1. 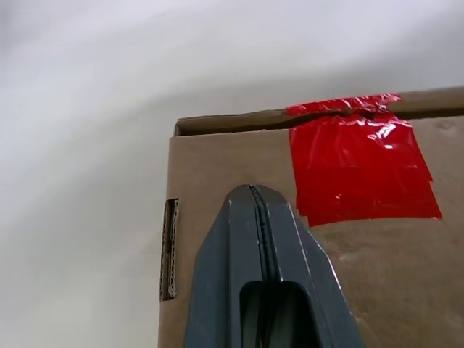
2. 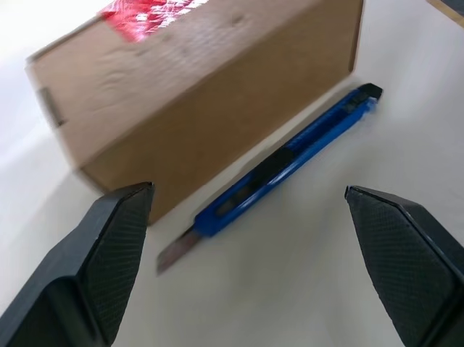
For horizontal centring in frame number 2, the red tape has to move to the right.
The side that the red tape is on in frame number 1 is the right.
